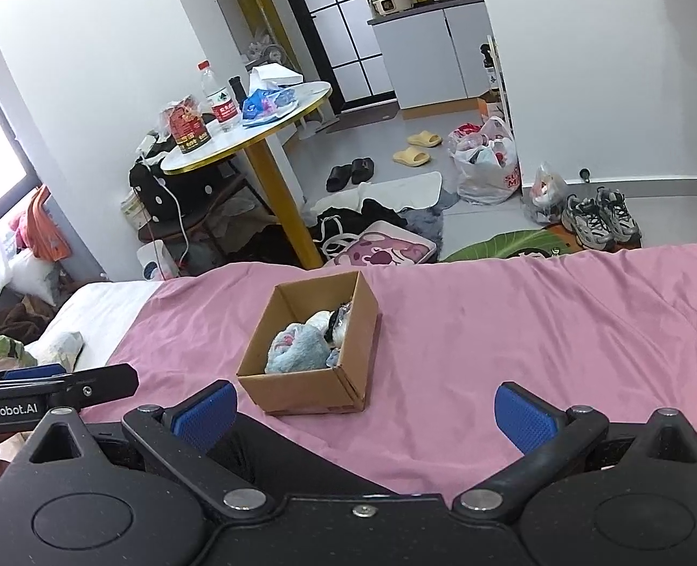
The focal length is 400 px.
From where the picture was taken, the point at 103,71 is about 1.3 m away.
The depth at the point at 437,3 is 2.0 m.
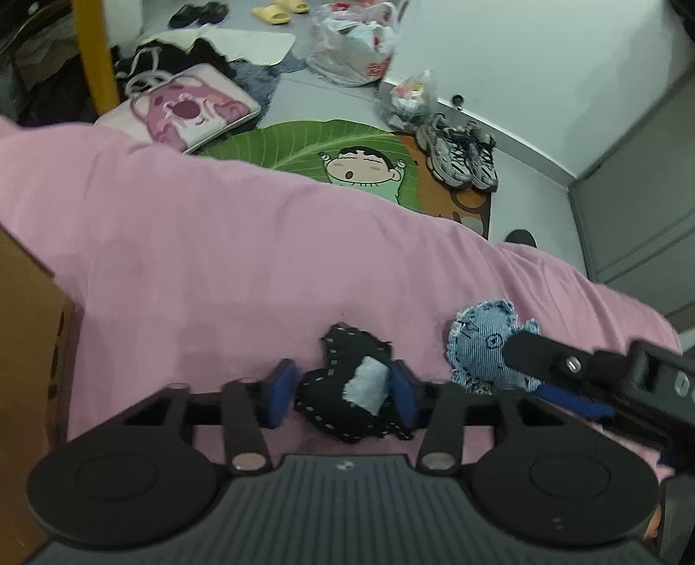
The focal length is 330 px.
From where the picture was taken, the point at 452,115 is about 0.9 m away.
The depth at the point at 295,154 is 0.8 m.
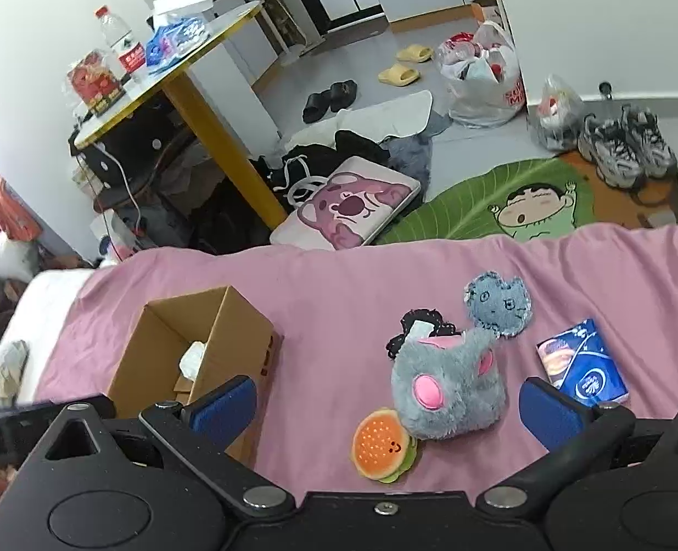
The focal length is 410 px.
From where the picture was taken, the point at 525,80 is about 1.1 m away.
The depth at the point at 230,288 is 0.4 m.
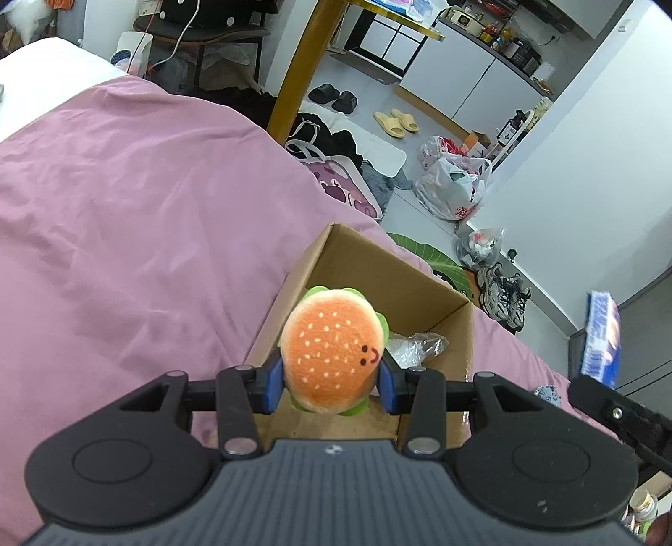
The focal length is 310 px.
From where the picture was taken, the point at 522,174 is about 1.1 m away.
The depth at the point at 168,187 is 0.3 m.
